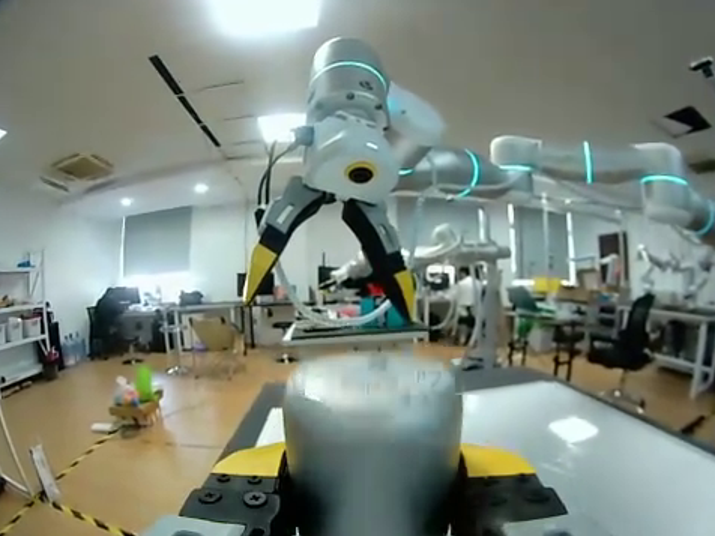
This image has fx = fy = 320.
Q1. Tell me if the spot at pixel (359, 502) is beyond 2.7 centimetres from the camera. True or false?
A1. True.

Q2. Find which of the spot at pixel (603, 123) and the spot at pixel (159, 439) lies farther from the camera.
A2. The spot at pixel (603, 123).

Q3. From the camera's point of view, which is nearer: the spot at pixel (515, 422) or the spot at pixel (615, 135)?
A3. The spot at pixel (515, 422).

Q4. So how far away from us is the spot at pixel (552, 174) in this picture in centimetres? Roughly is fine. Write numbers in words.
A4. Sixty-four centimetres.

Q5. Find the depth of the spot at pixel (310, 42). (Unit: centimetres) Roughly is fine. Write numbers in words.
A5. One hundred seventy-nine centimetres.

